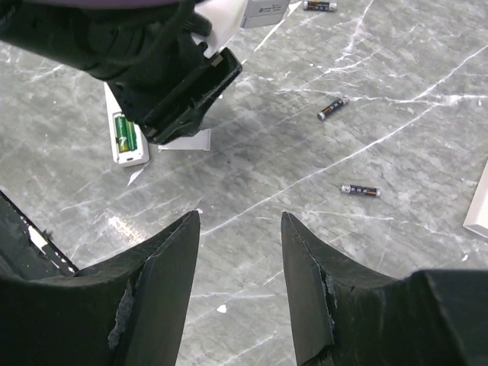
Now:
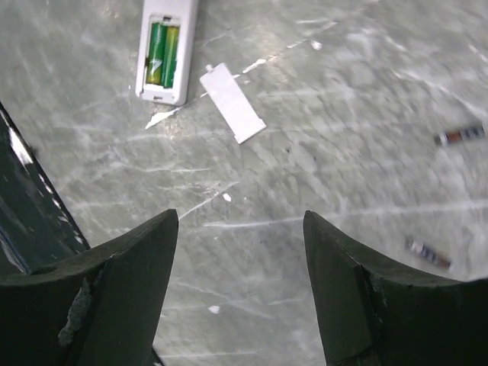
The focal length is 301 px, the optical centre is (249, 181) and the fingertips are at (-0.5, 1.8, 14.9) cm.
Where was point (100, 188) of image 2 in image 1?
[103, 243]
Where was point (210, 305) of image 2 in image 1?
[217, 306]
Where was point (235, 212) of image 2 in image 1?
[209, 219]
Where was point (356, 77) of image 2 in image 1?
[251, 103]
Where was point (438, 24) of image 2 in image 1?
[284, 60]
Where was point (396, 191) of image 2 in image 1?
[313, 158]
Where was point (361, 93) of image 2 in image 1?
[258, 110]
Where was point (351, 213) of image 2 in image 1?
[291, 185]
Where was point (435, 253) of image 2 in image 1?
[362, 187]
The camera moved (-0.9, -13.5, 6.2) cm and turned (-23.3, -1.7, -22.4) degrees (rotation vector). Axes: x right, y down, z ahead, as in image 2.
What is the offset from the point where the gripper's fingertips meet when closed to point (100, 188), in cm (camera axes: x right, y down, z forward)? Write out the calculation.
Match in image 1: (103, 243)
Lens distortion: small
Without the rotation = (103, 243) rotated by (23.3, 1.7, 22.4) degrees = (120, 61)
Parallax in y = 61 - 188 = -127 px
Pixels from centre = 61 - 181 = -120 px
Depth = (focal length * move down - pixels from centre * move ahead) / parallax = (301 * (-13.5) - (-120) * 6.2) / (-127) = (-4063.5 - (-744)) / (-127) = -3319.5 / (-127) = 26.1 cm
Right of the camera ≈ -13.1 cm
Down from the camera ≈ 0.7 cm
Offset = (right, down, depth) - fingertips = (-13.1, 0.7, 26.1) - (-0.5, 1.8, 14.9) = (-12.6, -1.1, 11.2) cm
Is that point where the fingertips would close? no
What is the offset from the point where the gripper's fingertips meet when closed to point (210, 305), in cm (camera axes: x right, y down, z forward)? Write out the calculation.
Match in image 1: (217, 306)
Lens distortion: small
Without the rotation = (217, 306) rotated by (23.3, 1.7, 22.4) degrees = (209, 162)
Parallax in y = 162 - 305 = -143 px
Pixels from centre = 162 - 181 = -19 px
Depth = (focal length * move down - pixels from centre * move ahead) / parallax = (301 * (-13.5) - (-19) * 6.2) / (-143) = (-4063.5 - (-117.8)) / (-143) = -3945.7 / (-143) = 27.6 cm
Right of the camera ≈ -3.7 cm
Down from the camera ≈ 11.5 cm
Offset = (right, down, depth) - fingertips = (-3.7, 11.5, 27.6) - (-0.5, 1.8, 14.9) = (-3.2, 9.7, 12.7) cm
Is that point where the fingertips would close? no
